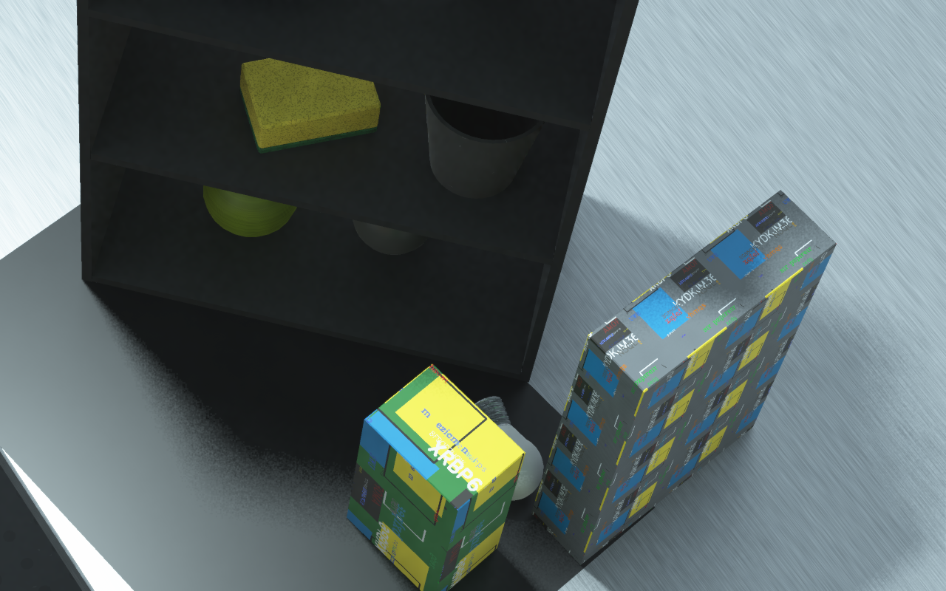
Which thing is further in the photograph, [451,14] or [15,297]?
[15,297]

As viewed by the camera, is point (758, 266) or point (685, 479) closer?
point (758, 266)

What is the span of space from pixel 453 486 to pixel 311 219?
13.92 inches

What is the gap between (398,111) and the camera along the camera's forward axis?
1.983 metres

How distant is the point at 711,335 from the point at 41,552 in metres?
1.117

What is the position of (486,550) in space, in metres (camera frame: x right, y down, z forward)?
(0.010, 0.190, 2.002)

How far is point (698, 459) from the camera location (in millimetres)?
2045

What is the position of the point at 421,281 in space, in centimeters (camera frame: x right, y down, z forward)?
(-4.0, -1.1, 211.9)

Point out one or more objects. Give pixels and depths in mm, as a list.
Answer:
- sponge [304,105]: 1934 mm

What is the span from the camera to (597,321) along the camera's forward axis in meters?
2.129

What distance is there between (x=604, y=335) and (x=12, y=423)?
1.624 ft

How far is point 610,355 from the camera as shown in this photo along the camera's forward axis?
1.790m

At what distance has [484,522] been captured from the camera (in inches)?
76.17

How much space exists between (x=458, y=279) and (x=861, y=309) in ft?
1.070

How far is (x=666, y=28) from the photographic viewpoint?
89.69 inches

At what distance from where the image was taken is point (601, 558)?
202.8 centimetres

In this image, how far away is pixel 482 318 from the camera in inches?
83.02

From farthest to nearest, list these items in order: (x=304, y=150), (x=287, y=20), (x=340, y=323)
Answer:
1. (x=340, y=323)
2. (x=304, y=150)
3. (x=287, y=20)
